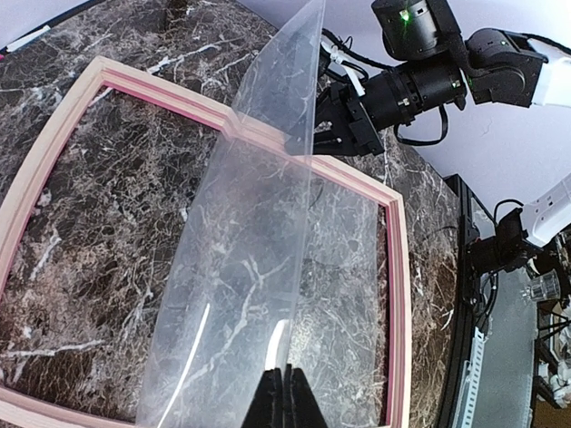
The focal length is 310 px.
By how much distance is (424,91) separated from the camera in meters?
0.267

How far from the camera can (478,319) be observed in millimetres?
485

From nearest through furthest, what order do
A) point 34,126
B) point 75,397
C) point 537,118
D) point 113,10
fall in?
point 75,397
point 34,126
point 113,10
point 537,118

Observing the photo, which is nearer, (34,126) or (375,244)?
(34,126)

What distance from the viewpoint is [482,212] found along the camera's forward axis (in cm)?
64.9

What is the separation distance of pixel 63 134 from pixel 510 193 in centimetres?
84.6

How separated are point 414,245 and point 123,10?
0.537 metres

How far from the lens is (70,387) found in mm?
166

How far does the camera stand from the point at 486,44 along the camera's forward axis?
0.223m

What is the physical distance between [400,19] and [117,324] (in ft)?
1.137

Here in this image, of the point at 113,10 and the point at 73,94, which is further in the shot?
the point at 113,10

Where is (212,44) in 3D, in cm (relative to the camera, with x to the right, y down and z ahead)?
(-9.8, -23.2, 37.6)

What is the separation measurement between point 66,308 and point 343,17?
57.7cm

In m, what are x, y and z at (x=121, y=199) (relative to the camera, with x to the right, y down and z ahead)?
(-0.142, -0.013, 0.244)

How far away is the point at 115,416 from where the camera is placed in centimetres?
17.5

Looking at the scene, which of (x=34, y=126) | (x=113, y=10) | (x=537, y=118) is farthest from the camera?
(x=537, y=118)

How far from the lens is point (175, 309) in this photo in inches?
8.73

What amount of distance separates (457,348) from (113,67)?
610 mm

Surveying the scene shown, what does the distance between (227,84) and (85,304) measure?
0.963ft

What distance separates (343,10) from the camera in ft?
1.521

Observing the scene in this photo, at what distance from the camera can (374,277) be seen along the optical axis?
372 millimetres

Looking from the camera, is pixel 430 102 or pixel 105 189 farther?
pixel 430 102

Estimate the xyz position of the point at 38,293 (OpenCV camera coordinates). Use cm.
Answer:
(-18.6, 6.0, 17.8)
